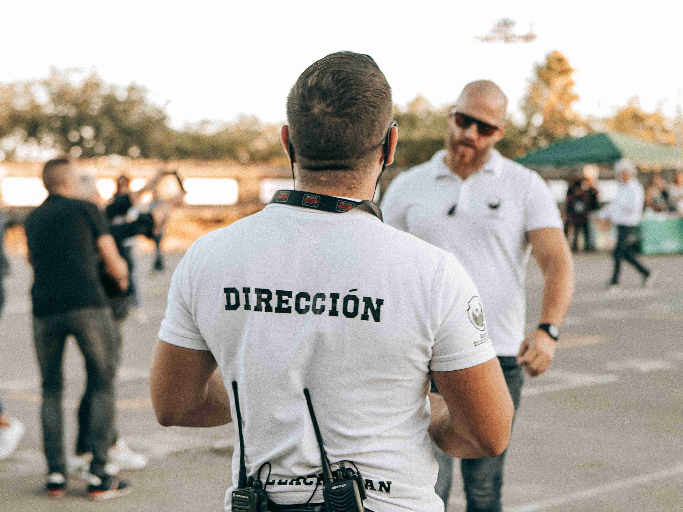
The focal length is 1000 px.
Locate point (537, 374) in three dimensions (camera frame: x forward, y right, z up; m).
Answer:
(3.59, 0.70, -0.43)

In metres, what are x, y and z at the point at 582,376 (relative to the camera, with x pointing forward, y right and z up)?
(8.88, 2.15, -1.08)

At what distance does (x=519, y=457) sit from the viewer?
6.17m

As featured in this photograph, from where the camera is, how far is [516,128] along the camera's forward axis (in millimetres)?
33779

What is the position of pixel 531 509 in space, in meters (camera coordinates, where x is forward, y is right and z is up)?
(5.09, 0.97, -1.30)

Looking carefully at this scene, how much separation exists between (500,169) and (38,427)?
466 cm

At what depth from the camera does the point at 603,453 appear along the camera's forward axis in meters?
6.20

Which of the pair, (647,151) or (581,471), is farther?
(647,151)

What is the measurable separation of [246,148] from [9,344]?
58015mm

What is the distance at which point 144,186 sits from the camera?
231 inches

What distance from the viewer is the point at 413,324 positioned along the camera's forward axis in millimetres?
1781

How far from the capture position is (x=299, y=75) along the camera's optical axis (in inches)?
75.0

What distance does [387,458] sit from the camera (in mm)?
1852

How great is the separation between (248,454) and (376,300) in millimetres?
414

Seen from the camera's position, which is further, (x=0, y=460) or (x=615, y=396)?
(x=615, y=396)

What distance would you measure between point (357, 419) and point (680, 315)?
11933 mm

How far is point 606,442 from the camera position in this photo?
6.47 m

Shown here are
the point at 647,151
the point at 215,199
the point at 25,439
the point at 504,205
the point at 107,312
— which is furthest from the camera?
the point at 215,199

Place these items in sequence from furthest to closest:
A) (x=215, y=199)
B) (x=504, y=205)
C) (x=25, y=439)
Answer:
1. (x=215, y=199)
2. (x=25, y=439)
3. (x=504, y=205)

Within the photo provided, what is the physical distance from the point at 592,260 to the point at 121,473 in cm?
1887

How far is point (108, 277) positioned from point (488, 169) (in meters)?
2.81

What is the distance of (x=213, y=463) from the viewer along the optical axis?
6163 mm

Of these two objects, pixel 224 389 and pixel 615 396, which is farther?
pixel 615 396
